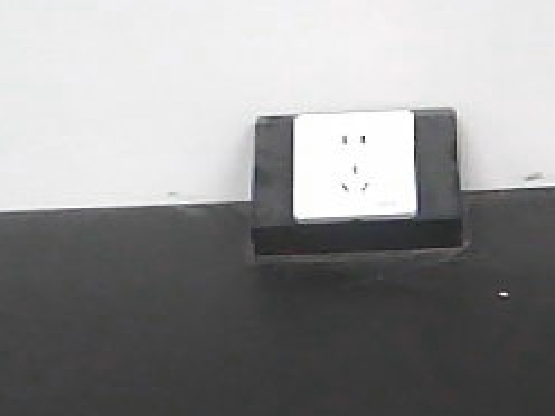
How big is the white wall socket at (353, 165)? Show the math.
Physical span ≈ 8.4 cm
Endpoints: (294, 168), (415, 163)
Span in pixels = sqrt((415 - 294)^2 + (168 - 163)^2) = 121 px
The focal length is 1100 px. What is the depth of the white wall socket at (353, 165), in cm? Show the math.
Distance from the camera = focal length * physical span / span in pixels = 1100 * 8.4 / 121 = 76.4 cm
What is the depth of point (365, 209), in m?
0.752
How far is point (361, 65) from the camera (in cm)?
78.1
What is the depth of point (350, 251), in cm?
76.0
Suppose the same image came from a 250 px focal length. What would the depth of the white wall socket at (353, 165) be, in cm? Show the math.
Distance from the camera = focal length * physical span / span in pixels = 250 * 8.4 / 121 = 17.4 cm
